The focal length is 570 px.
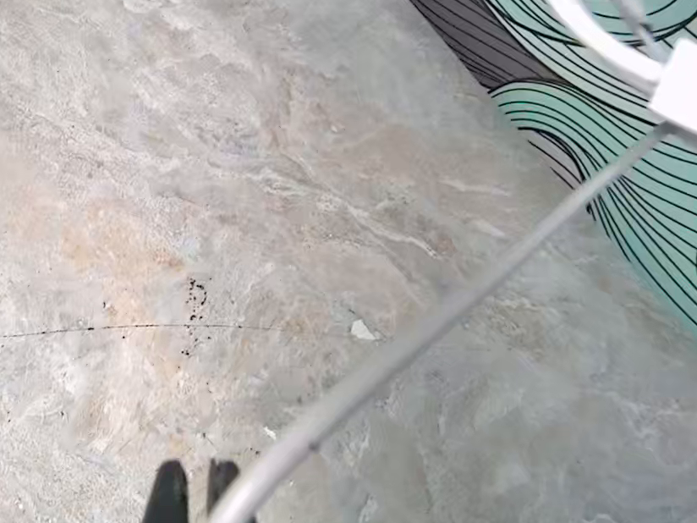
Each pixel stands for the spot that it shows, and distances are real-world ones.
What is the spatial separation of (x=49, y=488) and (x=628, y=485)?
1.469ft

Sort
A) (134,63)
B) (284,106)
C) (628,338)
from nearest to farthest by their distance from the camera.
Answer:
(134,63) → (284,106) → (628,338)

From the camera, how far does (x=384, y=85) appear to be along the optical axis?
24.90 inches

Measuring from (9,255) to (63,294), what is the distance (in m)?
0.051

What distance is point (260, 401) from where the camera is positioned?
0.440 metres

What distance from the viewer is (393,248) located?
551 mm

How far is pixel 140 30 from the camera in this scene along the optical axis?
519 mm

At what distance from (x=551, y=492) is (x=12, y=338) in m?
0.421

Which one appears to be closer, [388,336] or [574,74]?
[388,336]

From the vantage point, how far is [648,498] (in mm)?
563

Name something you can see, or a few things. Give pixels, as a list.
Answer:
- thin white cable (458,294)

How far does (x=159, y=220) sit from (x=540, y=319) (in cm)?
35.2

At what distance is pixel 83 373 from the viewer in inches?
15.14

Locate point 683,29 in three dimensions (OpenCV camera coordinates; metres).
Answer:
(0.288, -0.199, 0.580)

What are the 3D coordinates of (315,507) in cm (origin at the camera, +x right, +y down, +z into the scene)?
(-2.8, 15.6, 43.1)

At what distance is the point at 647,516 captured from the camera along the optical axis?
555 millimetres

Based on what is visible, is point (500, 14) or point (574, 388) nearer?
point (574, 388)

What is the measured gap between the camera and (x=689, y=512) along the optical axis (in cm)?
57.5
